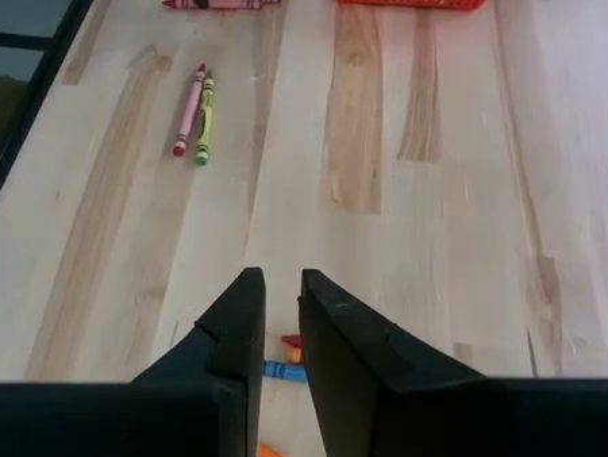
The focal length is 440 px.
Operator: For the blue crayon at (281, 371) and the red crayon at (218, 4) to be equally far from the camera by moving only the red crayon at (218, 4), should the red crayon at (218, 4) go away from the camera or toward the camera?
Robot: Toward the camera
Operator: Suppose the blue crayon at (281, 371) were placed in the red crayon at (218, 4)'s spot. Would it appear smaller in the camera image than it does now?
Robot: Yes
